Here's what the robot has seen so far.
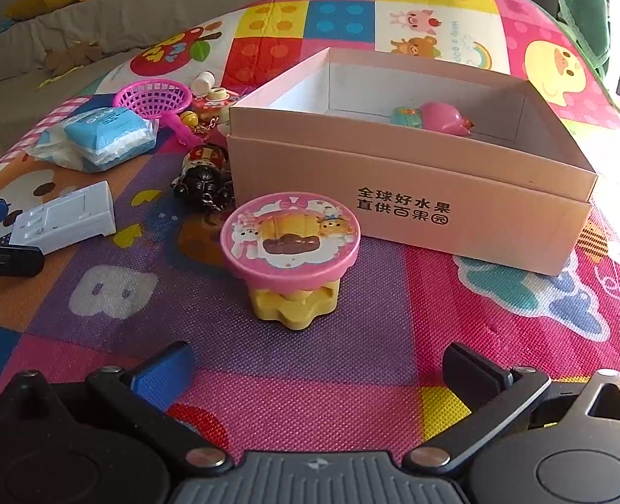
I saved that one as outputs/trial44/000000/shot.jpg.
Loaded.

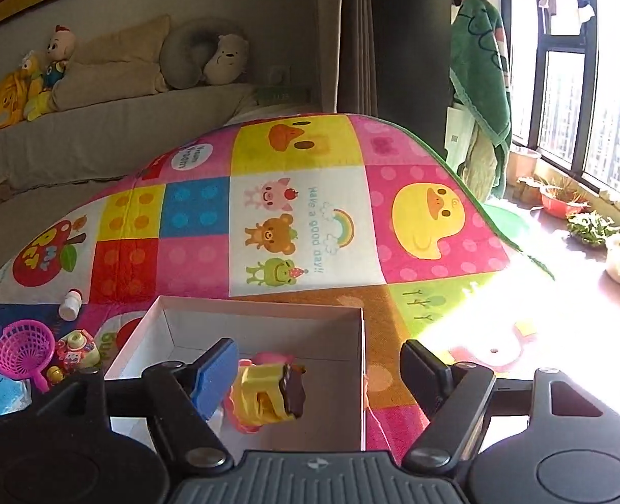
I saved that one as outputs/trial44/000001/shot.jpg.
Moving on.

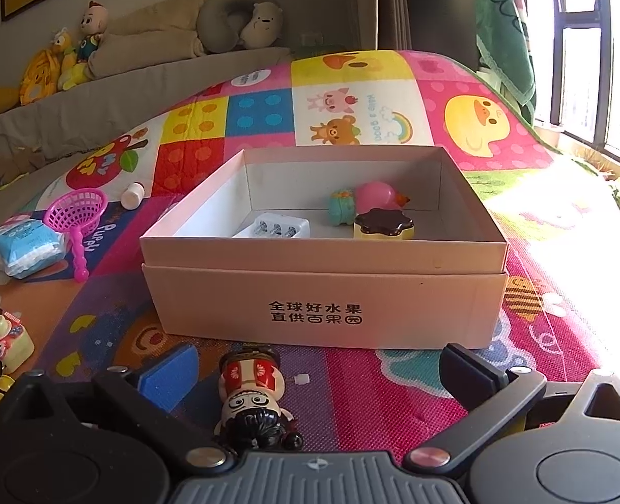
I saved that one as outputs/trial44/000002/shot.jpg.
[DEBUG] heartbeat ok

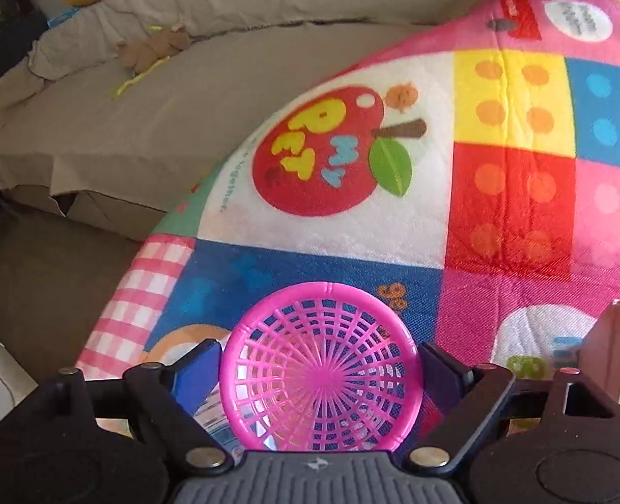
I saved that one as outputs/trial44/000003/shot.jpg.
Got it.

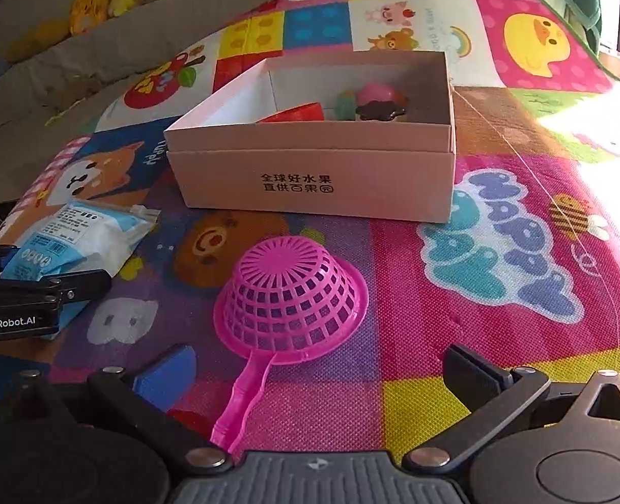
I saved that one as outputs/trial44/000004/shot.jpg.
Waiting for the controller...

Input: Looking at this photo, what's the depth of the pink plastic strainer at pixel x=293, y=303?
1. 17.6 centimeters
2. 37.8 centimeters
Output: 1
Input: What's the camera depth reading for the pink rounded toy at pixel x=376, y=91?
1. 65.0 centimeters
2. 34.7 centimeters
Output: 2
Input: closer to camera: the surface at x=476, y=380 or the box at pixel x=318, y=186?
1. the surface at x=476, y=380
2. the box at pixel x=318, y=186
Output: 1
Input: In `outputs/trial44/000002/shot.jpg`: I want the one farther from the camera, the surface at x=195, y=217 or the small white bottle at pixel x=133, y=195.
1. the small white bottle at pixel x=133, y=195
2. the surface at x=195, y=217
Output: 1
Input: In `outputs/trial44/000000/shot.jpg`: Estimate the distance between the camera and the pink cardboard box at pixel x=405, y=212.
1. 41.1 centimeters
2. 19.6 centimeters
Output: 2
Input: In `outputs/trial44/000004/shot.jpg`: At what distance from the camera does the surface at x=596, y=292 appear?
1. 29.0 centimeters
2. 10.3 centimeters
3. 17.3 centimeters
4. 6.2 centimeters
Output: 3
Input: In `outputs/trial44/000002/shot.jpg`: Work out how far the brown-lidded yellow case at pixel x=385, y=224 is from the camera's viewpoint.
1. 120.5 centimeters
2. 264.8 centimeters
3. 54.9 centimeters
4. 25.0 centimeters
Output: 4
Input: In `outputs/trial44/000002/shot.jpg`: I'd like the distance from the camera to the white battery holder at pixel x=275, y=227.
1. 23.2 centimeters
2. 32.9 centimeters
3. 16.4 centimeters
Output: 2
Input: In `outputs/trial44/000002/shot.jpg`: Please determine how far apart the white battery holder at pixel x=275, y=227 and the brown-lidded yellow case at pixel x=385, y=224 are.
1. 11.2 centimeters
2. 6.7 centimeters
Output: 1
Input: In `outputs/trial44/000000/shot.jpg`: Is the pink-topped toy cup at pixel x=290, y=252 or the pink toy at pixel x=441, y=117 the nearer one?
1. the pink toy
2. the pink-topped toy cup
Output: 2
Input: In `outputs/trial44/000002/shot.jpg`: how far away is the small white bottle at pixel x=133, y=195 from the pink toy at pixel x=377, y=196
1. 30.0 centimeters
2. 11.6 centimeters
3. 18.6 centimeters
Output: 1
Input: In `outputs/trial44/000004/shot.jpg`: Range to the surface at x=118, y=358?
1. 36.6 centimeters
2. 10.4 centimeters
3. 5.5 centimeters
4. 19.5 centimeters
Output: 4
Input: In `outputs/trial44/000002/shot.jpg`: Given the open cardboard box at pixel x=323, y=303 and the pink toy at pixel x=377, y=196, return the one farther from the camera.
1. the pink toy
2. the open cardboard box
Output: 1
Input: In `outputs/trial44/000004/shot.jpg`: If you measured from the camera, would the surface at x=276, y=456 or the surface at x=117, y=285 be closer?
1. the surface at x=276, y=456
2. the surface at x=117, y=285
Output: 1
